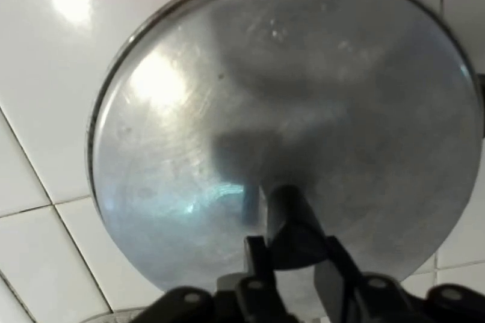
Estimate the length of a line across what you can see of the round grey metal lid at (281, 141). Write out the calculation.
Physical size ≈ 14.6 cm
Edges: (89, 141), (481, 141)
Apparent size = 481 − 89 = 392 px
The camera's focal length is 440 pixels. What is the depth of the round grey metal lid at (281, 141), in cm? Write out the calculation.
Depth = focal length × physical size ÷ apparent size = 440 × 14.6 ÷ 392 = 16.4 cm
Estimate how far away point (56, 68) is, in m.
0.22
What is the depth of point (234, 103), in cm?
15.4
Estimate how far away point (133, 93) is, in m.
0.15
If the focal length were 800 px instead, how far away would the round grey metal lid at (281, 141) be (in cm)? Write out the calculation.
Depth = focal length × physical size ÷ apparent size = 800 × 14.6 ÷ 392 = 29.8 cm
